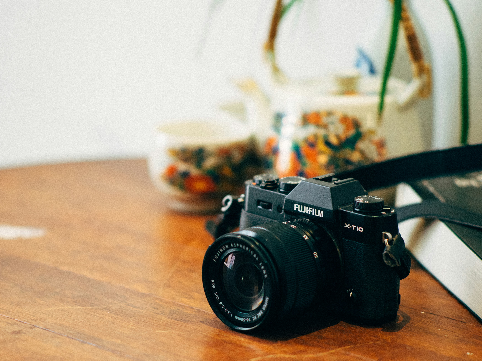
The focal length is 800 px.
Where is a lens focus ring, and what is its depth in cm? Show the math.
Position in the image: (293, 262)
Opposite edges: (279, 222), (306, 308)
Size in the image = sqrt((306 - 279)^2 + (308 - 222)^2) = 90 px
True size: about 5.2 cm
Distance from the camera = focal length * true size / size in the image = 800 * 5.2 / 90 = 46.2 cm
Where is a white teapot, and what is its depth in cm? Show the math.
Position in the image: (332, 122)
Opposite edges: (250, 126), (419, 118)
Size in the image = sqrt((419 - 250)^2 + (126 - 118)^2) = 169 px
True size: about 13.8 cm
Distance from the camera = focal length * true size / size in the image = 800 * 13.8 / 169 = 65.3 cm
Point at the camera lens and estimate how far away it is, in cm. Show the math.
Position in the image: (268, 272)
Opposite edges: (206, 296), (335, 246)
Size in the image = sqrt((335 - 206)^2 + (296 - 246)^2) = 138 px
True size: about 8.1 cm
Distance from the camera = focal length * true size / size in the image = 800 * 8.1 / 138 = 47.0 cm
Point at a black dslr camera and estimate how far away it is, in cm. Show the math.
Position in the image: (304, 253)
Opposite edges: (205, 261), (402, 245)
Size in the image = sqrt((402 - 205)^2 + (261 - 245)^2) = 198 px
True size: about 11.8 cm
Distance from the camera = focal length * true size / size in the image = 800 * 11.8 / 198 = 47.7 cm
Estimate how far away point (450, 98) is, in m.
0.79
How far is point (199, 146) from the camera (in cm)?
70.0
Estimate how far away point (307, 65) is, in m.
0.89
